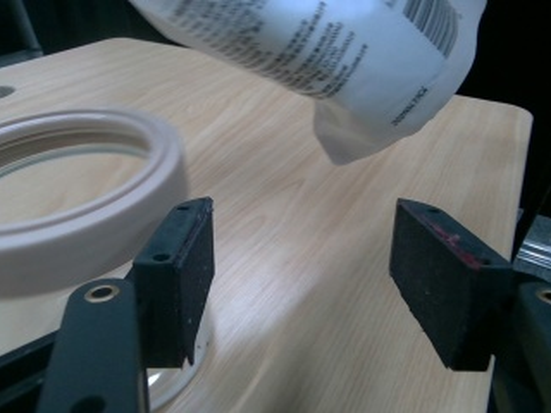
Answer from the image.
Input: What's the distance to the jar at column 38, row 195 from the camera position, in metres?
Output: approx. 0.252m
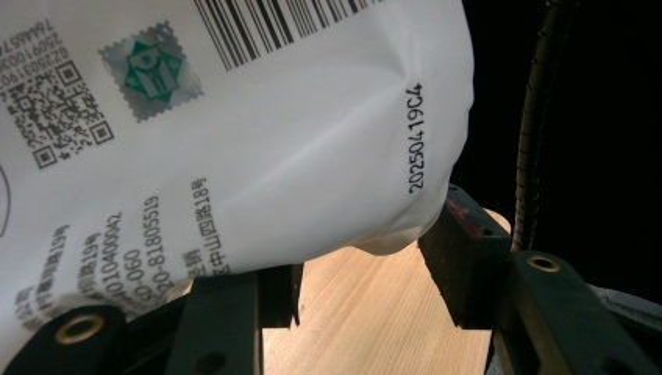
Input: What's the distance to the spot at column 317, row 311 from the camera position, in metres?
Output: approx. 0.239m
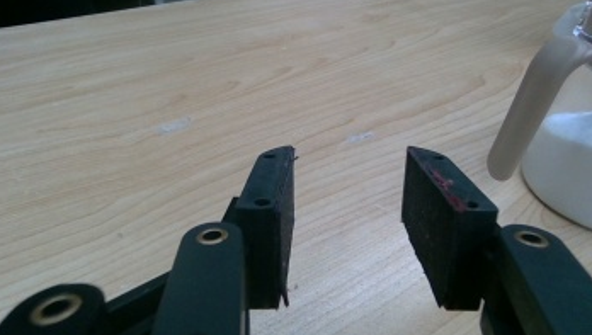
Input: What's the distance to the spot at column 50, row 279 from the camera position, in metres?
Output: approx. 0.169m
